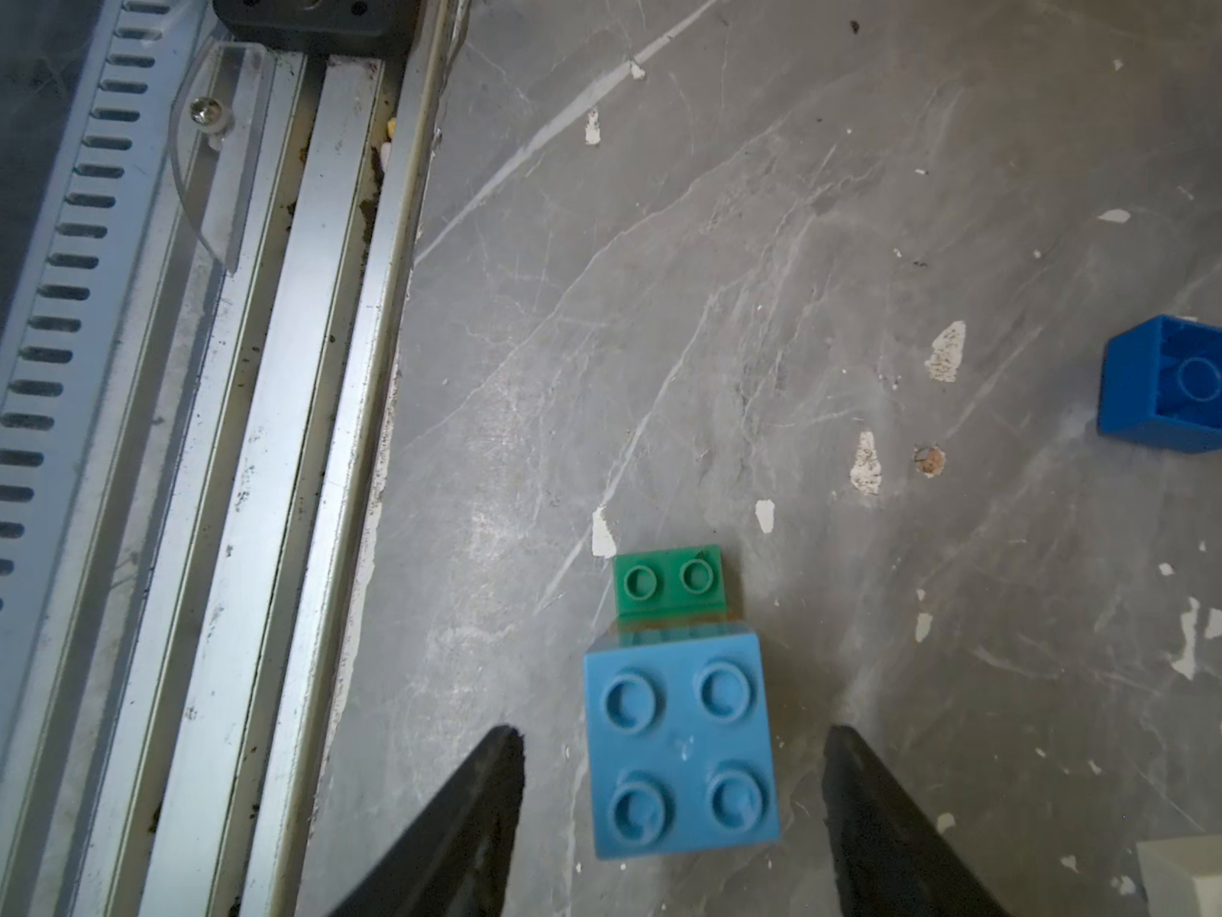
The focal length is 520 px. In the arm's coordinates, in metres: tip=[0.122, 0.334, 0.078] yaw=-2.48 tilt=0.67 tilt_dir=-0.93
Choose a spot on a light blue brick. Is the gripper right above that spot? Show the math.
Light blue brick: pixel (679, 750)
Spot straight below the gripper: (664, 755)
Gap right in the image: about 0.002 m
Gap up in the image: about 0.003 m
Image right, in the arm's axes = (cos(yaw), sin(yaw)) = (cos(-2.48), sin(-2.48)) = (-0.789, -0.614)
Image up, in the arm's axes = (-sin(yaw), cos(yaw)) = (0.614, -0.789)
Move = gap right * image right + gap up * image up = 0.002 * (-0.789, -0.614) + 0.003 * (0.614, -0.789) = (0.000, -0.004) m
Target = tip + move = (0.122, 0.334) + (0.000, -0.004) = (0.122, 0.330) m
Length of the move = sqrt(0.000^2 + (-0.004)^2) = 0.004 m
Lined up (within 0.02 m)? 0.004 < 0.02, so yes
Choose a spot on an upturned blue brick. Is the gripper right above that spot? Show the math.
Upturned blue brick: pixel (1181, 385)
Spot straight below the gripper: (664, 755)
Gap right in the image: about 0.160 m
Gap up in the image: about 0.085 m
Image right, in the arm's axes = (cos(yaw), sin(yaw)) = (cos(-2.48), sin(-2.48)) = (-0.789, -0.614)
Image up, in the arm's axes = (-sin(yaw), cos(yaw)) = (0.614, -0.789)
Move = gap right * image right + gap up * image up = 0.160 * (-0.789, -0.614) + 0.085 * (0.614, -0.789) = (-0.074, -0.165) m
Target = tip + move = (0.122, 0.334) + (-0.074, -0.165) = (0.048, 0.169) m
Length of the move = sqrt((-0.074)^2 + (-0.165)^2) = 0.181 m
Lined up (within 0.02 m)? 0.181 >= 0.02, so no
